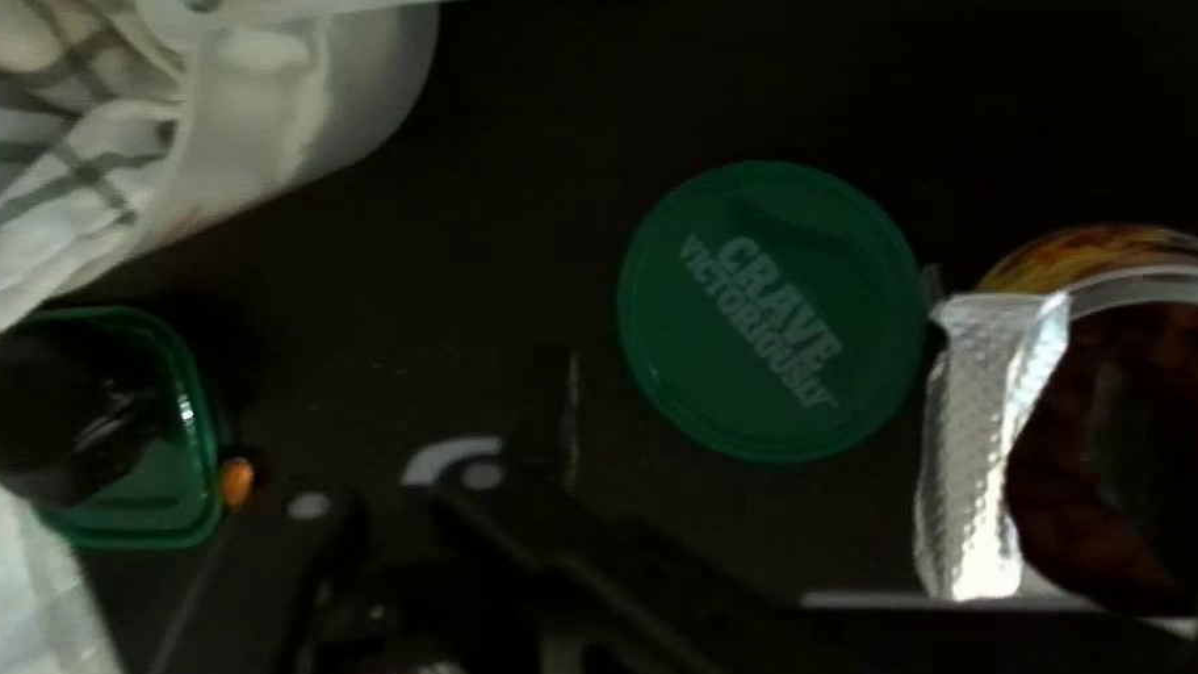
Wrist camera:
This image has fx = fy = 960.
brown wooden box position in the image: no brown wooden box in this image
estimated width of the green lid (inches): 3.4
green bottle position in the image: no green bottle in view
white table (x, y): not visible
